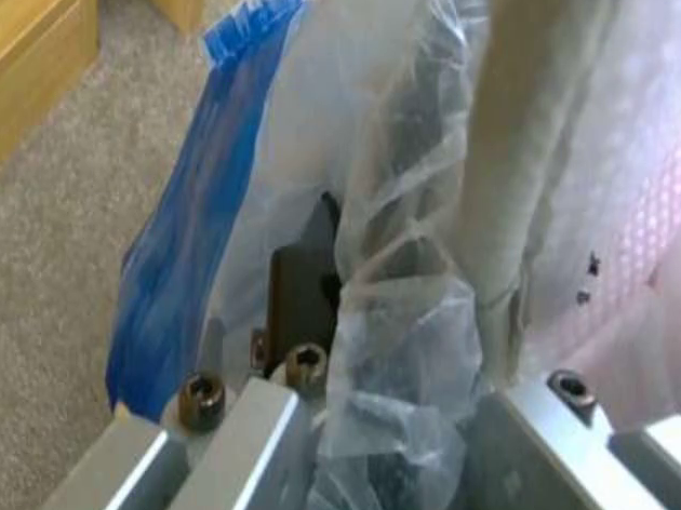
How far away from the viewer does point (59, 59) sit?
410 millimetres

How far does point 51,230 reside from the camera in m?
0.408

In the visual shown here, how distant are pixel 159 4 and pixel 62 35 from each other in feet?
0.441

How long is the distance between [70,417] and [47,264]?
95 millimetres

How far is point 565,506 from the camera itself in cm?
7.6

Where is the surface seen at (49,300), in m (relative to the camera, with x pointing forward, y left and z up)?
(0.392, 0.229, -0.027)

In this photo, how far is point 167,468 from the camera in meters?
0.081

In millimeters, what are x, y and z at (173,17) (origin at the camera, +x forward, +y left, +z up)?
(515, 170, 181)

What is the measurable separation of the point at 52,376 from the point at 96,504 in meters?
0.361

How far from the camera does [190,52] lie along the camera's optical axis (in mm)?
519

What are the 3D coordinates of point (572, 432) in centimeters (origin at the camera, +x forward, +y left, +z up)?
(8.2, -3.5, -2.0)

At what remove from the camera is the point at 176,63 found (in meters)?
0.509

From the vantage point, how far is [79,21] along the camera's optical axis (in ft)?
1.353

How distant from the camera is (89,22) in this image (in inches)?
16.75

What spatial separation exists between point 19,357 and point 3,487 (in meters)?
0.070

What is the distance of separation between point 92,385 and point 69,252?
0.086 metres

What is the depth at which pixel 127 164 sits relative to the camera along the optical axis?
1.493ft
